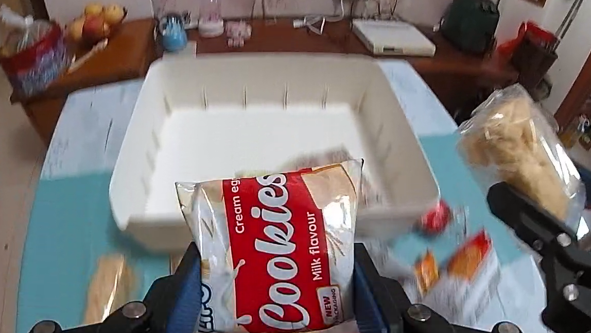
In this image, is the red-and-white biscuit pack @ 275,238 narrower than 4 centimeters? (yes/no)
No
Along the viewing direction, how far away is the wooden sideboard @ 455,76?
Roughly 120.5 centimeters
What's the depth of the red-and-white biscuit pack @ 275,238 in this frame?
Roughly 10.3 centimeters
